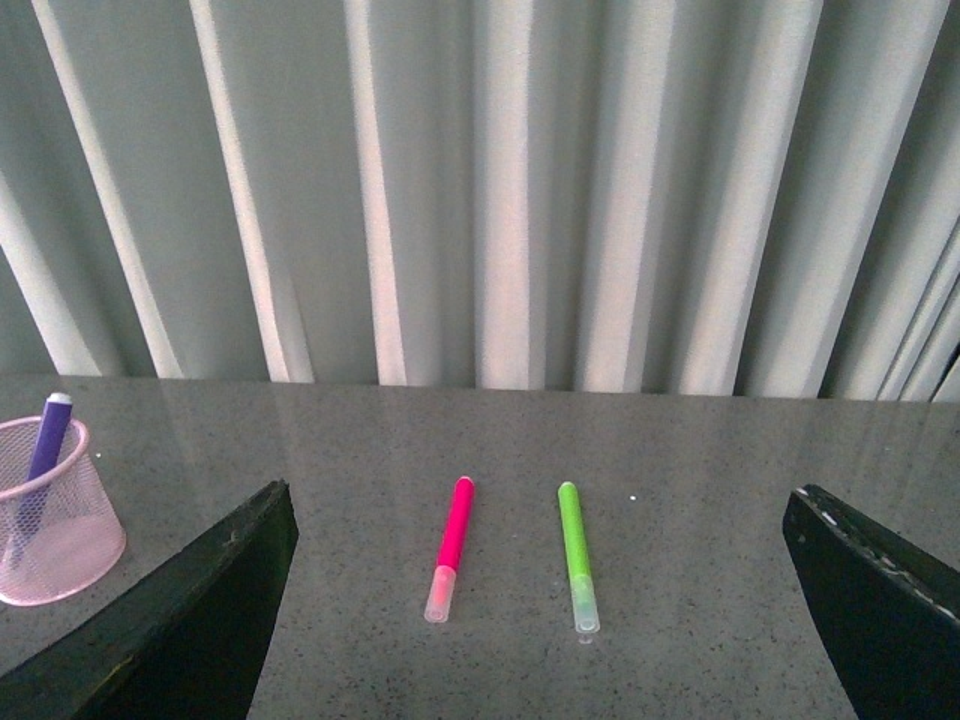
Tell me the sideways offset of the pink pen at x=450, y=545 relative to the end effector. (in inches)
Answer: About 1.2 inches to the left, I think.
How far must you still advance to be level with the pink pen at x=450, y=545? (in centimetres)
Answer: 23.7 centimetres from the fingertips.
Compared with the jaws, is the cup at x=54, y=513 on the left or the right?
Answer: I'm going with left.
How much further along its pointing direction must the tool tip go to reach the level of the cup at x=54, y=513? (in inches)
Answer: Around 8.1 inches forward.
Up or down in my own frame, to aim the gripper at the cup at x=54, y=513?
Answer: It's down.
